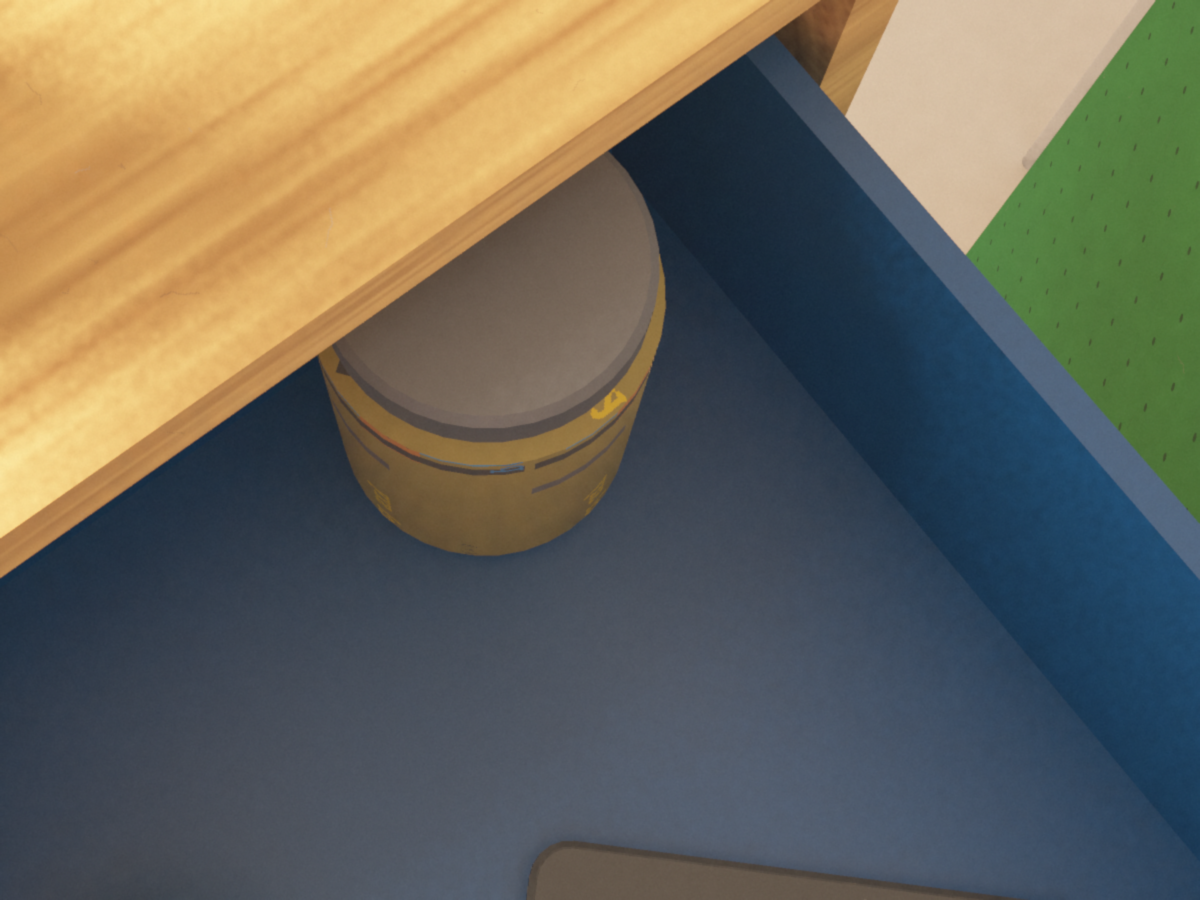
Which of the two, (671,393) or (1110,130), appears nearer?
(671,393)

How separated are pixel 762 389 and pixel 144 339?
0.701 feet

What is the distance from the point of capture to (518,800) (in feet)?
1.450

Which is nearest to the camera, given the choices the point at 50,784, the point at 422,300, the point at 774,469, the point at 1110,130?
the point at 422,300

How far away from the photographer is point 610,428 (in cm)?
37.3

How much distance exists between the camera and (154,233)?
12.02 inches

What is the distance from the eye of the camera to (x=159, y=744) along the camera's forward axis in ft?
1.441

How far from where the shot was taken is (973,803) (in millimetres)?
449

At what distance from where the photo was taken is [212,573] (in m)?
0.451

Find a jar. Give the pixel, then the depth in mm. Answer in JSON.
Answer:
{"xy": [508, 372], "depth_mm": 343}

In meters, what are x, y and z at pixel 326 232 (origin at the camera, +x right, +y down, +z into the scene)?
(-0.049, -0.039, 0.307)

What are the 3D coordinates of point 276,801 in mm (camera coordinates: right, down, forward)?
(-82, 89, 438)

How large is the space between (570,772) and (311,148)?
7.73 inches

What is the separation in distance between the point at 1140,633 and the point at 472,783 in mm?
169

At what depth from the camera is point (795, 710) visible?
45.2cm

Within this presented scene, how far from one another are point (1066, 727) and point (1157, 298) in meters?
0.256

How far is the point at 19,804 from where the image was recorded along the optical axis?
0.433 meters

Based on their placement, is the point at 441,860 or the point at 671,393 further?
the point at 671,393
